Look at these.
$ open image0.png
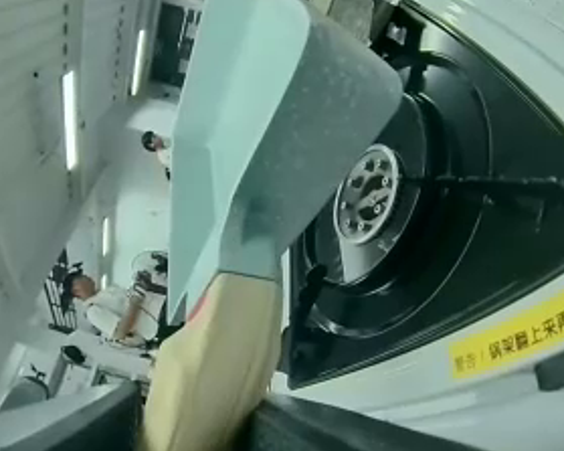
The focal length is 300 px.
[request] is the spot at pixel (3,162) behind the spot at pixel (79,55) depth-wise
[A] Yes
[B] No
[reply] B
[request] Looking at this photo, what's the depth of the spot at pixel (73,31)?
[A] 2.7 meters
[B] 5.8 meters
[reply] A
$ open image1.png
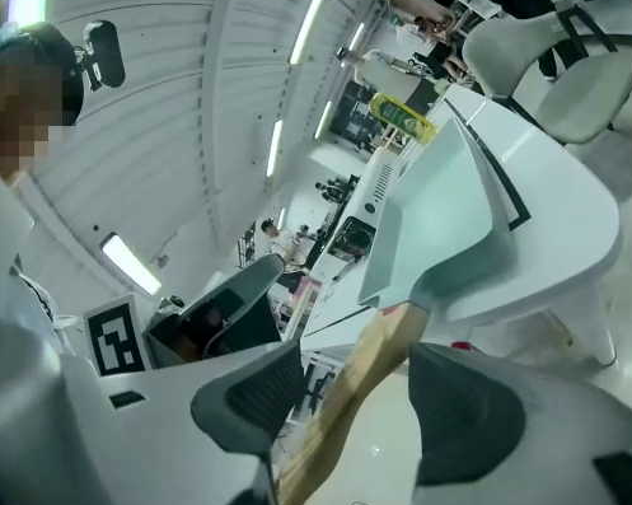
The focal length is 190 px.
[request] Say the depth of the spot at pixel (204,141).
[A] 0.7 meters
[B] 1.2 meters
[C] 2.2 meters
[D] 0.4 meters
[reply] C
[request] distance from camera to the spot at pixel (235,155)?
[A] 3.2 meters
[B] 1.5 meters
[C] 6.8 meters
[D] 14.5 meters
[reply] A
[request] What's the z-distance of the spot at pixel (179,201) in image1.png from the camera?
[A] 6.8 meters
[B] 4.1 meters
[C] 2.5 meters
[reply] C
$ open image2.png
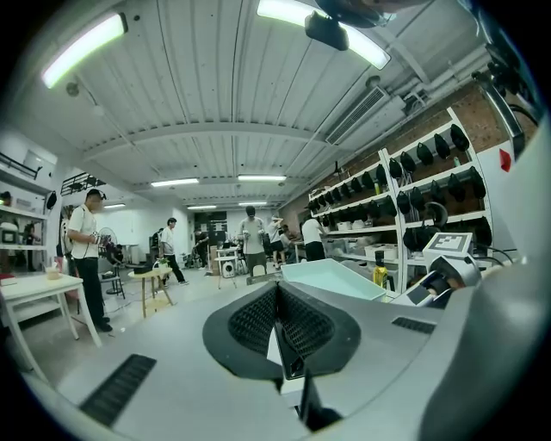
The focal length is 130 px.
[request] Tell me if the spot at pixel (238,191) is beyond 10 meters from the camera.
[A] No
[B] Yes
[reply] A
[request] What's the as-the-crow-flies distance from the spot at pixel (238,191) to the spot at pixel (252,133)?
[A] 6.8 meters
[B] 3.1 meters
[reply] B
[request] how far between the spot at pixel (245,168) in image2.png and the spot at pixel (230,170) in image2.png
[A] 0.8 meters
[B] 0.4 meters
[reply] B
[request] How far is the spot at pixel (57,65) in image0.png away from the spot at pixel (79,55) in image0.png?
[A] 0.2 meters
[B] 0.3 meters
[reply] B
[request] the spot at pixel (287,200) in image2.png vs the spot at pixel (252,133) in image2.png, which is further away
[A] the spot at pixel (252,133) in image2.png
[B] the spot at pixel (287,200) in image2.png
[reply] B
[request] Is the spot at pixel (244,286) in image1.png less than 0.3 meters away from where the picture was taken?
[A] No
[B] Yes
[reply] B
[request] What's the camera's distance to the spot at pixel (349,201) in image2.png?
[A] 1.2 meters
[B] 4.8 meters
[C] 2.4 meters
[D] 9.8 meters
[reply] C
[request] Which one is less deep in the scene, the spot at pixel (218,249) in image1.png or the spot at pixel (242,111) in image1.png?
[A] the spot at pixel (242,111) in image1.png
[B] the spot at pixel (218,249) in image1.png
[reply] A
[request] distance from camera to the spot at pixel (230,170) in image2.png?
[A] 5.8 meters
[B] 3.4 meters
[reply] B
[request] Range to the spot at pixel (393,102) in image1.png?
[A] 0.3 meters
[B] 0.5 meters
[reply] A
